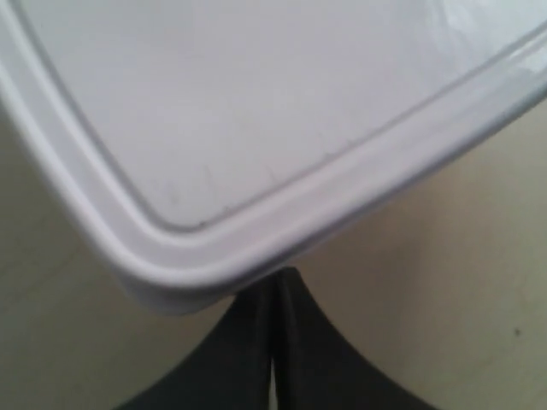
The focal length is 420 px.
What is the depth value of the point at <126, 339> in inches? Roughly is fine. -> Roughly 6 inches.
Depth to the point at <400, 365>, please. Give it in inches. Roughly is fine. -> Maybe 6 inches.
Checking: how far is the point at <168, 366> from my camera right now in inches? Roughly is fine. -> The depth is 6 inches.
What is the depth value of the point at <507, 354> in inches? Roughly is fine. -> It's 6 inches away.
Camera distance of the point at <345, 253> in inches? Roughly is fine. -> The camera is 6 inches from the point at <345, 253>.
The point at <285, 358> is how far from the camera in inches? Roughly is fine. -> 3 inches, roughly.
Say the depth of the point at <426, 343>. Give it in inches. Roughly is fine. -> Looks like 6 inches.
